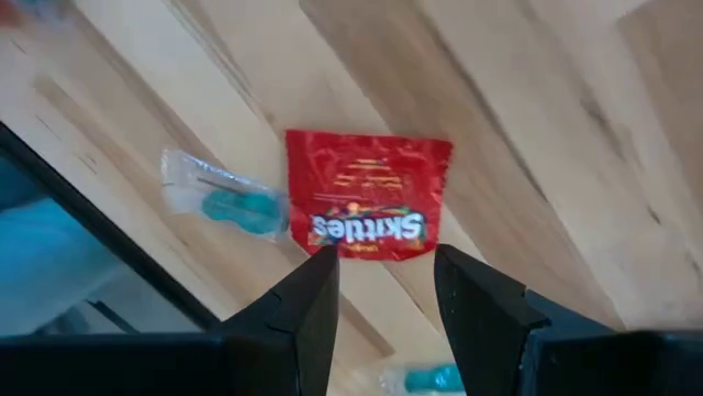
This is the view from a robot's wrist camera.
Question: Is the light blue wrapped sweet seen at column 225, row 204 beyond where the jaws end up after a 4.4 cm advance along their pointing direction?
Answer: yes

Question: Left or right of the gripper: the light blue wrapped sweet seen at column 225, row 204?
Answer: left

